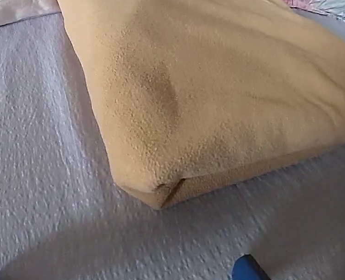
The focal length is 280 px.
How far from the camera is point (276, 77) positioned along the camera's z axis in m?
0.14

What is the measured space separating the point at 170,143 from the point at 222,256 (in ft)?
0.19

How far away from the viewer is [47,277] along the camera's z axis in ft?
0.33

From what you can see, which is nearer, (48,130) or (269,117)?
(269,117)

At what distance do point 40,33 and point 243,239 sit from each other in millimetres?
242

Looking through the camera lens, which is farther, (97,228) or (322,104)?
(322,104)

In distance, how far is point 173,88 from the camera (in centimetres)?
12.4

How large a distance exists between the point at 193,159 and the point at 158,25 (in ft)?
0.26

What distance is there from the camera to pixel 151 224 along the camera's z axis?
125 millimetres

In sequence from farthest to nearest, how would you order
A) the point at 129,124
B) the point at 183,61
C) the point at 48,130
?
the point at 48,130 → the point at 183,61 → the point at 129,124

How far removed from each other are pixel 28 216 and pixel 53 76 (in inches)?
4.43

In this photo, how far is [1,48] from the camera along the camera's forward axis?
0.711 feet

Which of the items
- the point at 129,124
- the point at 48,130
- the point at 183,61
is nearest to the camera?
the point at 129,124

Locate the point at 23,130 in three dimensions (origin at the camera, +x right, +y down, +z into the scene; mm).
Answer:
(-87, -7, 152)

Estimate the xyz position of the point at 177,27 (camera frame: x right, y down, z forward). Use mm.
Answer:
(5, -62, 149)

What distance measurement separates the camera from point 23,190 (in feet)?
0.41

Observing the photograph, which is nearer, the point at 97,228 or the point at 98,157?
the point at 97,228

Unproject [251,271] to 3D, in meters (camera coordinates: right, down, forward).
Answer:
(0.032, 0.048, 0.097)

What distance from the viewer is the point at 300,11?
0.43 m

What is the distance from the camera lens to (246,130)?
0.391 ft

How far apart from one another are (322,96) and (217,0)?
0.11 metres

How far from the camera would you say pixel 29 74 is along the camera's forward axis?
0.626 feet

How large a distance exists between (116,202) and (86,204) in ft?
0.05
